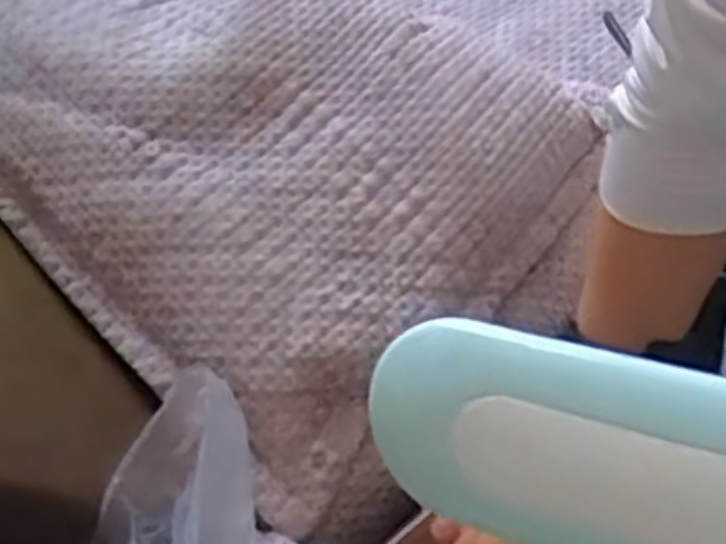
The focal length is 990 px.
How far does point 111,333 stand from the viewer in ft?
2.361

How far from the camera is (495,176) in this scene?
764 mm

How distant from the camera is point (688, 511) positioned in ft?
1.065

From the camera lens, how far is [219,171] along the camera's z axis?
28.70 inches

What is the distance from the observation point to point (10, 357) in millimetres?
549

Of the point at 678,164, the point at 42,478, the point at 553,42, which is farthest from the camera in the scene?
the point at 553,42

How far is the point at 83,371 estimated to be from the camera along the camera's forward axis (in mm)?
644

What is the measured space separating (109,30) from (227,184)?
0.167m

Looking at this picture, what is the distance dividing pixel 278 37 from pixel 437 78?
5.10 inches

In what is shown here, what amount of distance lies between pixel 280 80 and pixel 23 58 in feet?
0.673

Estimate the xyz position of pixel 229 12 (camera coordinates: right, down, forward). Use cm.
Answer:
(-10.7, -20.7, 77.2)

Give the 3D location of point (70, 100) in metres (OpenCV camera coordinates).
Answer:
(-0.224, -0.131, 0.737)

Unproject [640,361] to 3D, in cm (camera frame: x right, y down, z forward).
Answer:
(8.9, 2.8, 33.2)

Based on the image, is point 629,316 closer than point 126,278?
Yes

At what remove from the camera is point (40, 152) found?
738 millimetres

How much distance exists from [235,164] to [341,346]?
0.509 ft

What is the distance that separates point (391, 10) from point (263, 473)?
0.376 metres

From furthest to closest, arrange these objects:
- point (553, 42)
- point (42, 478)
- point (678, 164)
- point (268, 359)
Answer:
point (553, 42) → point (268, 359) → point (42, 478) → point (678, 164)

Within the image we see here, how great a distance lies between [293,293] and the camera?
2.330ft

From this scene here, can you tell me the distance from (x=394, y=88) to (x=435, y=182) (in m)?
0.083

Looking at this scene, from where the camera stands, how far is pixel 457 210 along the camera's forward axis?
750 millimetres

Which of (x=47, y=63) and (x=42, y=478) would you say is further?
(x=47, y=63)

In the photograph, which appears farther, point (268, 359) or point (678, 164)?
point (268, 359)
